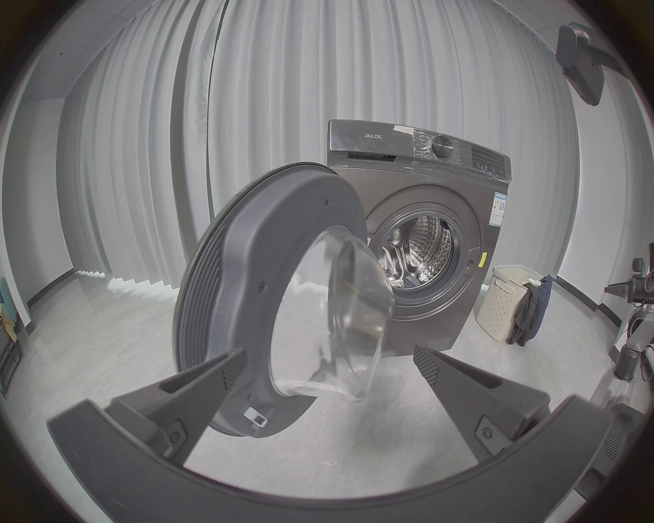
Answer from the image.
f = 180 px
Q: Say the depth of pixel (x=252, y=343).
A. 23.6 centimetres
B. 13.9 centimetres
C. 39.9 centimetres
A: B
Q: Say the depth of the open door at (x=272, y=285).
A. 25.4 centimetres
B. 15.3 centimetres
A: B
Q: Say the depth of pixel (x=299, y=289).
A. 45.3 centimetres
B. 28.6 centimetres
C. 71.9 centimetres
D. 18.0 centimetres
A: D
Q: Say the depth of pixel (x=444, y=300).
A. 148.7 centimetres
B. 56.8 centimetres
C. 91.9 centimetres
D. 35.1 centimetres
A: B
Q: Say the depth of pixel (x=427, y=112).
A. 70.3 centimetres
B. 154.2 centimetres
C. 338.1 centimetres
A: A
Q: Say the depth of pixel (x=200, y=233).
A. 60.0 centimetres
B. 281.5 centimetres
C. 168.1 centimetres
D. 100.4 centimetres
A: D
